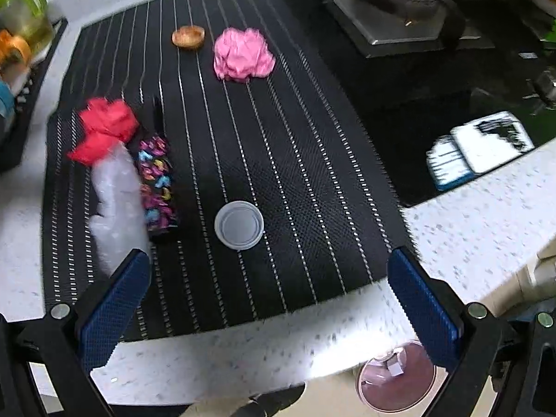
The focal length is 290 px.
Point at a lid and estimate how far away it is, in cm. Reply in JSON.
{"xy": [239, 225], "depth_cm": 18.7}
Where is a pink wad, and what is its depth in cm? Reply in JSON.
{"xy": [242, 55], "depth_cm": 22.6}
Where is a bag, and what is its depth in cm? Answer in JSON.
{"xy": [119, 195], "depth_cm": 16.5}
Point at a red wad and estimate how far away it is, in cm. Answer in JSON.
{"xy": [105, 128], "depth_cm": 19.2}
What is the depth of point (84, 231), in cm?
19.6
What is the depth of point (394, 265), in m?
0.101
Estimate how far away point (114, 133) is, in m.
0.198
